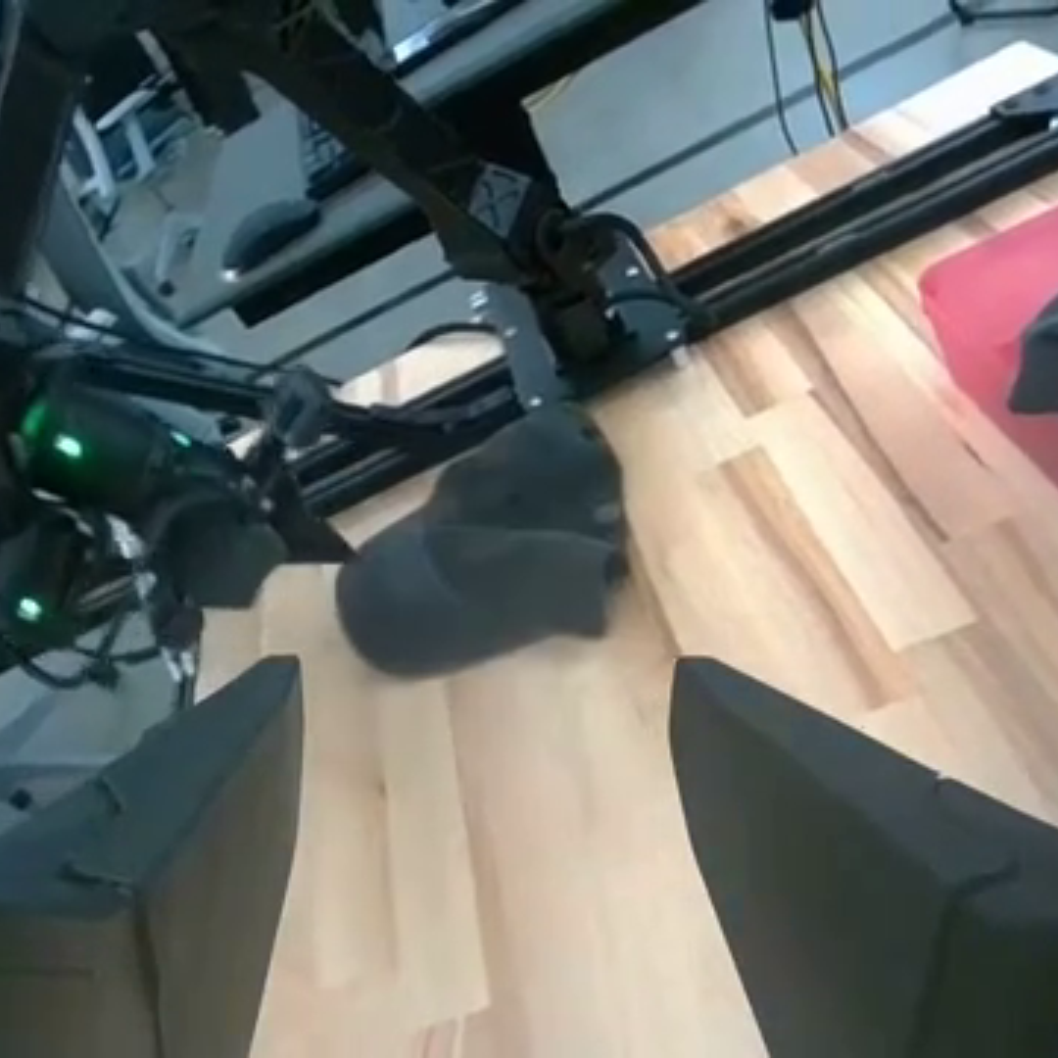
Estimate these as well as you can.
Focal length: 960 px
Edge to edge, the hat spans 19.1 centimeters.
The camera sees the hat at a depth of 58.3 centimeters.
